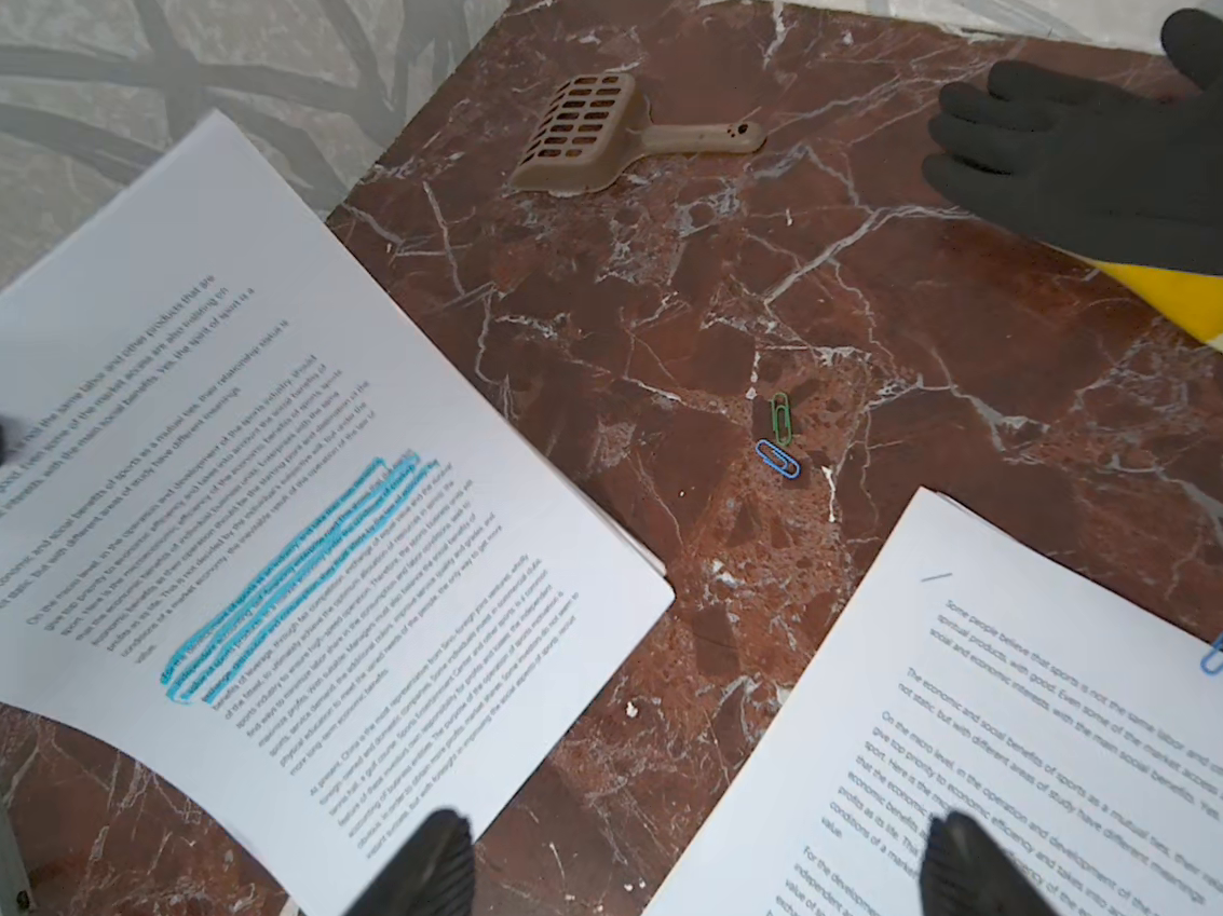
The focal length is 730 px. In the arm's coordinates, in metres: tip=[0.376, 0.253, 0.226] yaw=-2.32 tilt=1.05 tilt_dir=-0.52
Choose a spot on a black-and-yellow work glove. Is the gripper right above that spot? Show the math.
Black-and-yellow work glove: at (1139, 155)
Spot straight below the gripper: (907, 879)
Gap right in the image ≈ 0.143 m
Gap up in the image ≈ 0.263 m
Image right, in the arm's axes = (cos(yaw), sin(yaw)) = (cos(-2.32), sin(-2.32)) = (-0.681, -0.732)
Image up, in the arm's axes = (-sin(yaw), cos(yaw)) = (0.732, -0.681)
Move = gap right × image right + gap up × image up = 0.143 × (-0.681, -0.732) + 0.263 × (0.732, -0.681) = (0.095, -0.284) m
Goal = tip + move = (0.376, 0.253) + (0.095, -0.284) = (0.471, -0.031) m
Distance to move = √(0.095² + (-0.284)²) = 0.299 m
Lined up (within 0.02 m)? 0.299 ≥ 0.02, so no
